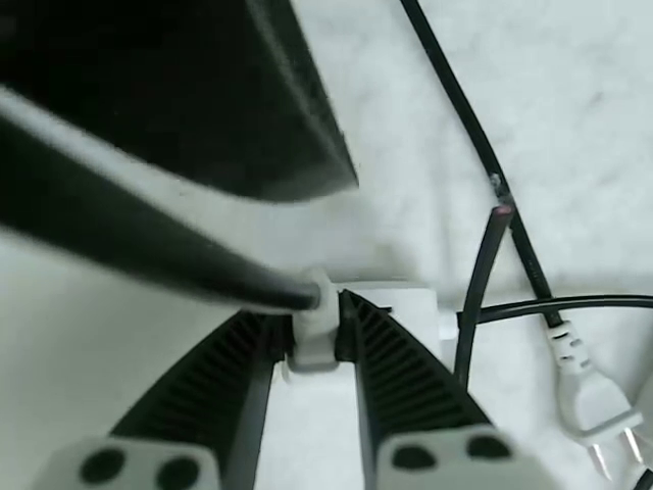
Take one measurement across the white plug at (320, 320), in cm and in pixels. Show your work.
Actual span ≈ 1.3 cm
Edge pixels: (292, 320), (339, 321)
Apparent span = √((339 − 292)² + (321 − 320)²) = 47 px
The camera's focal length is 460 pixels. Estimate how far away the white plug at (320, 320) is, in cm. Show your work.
Depth = focal length × actual span / apparent span = 460 × 1.3 / 47 = 12.7 cm
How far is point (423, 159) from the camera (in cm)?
13.4
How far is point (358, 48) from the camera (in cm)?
12.8
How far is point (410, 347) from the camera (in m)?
0.106
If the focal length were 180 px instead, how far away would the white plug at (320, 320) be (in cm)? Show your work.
Depth = focal length × actual span / apparent span = 180 × 1.3 / 47 = 5.0 cm
